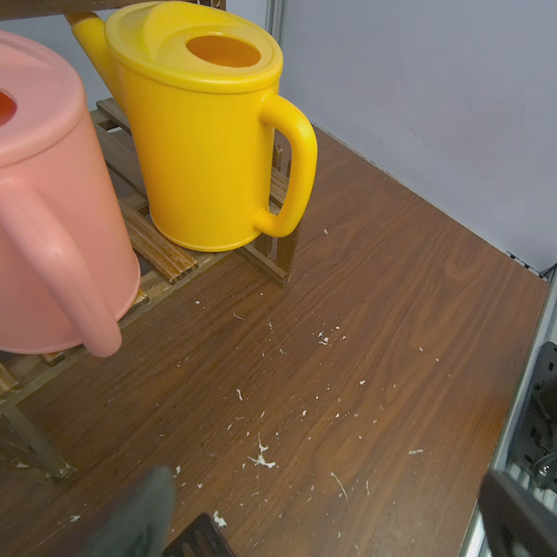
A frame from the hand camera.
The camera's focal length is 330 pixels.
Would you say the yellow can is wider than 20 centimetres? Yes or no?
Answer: no
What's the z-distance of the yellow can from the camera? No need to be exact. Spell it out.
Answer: eighteen centimetres
